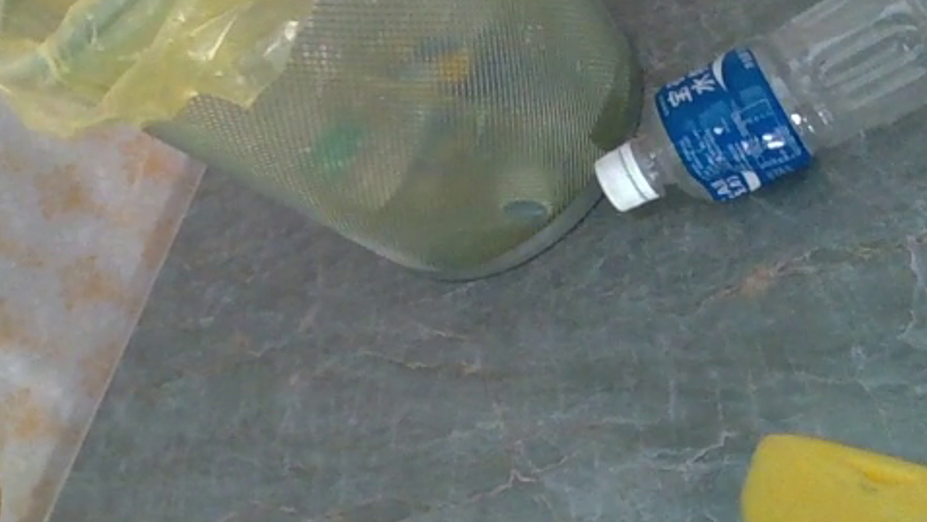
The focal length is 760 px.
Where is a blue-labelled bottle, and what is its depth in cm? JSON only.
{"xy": [885, 51], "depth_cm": 29.7}
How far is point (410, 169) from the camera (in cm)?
36.6
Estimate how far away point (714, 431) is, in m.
0.331
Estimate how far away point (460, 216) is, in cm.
40.2
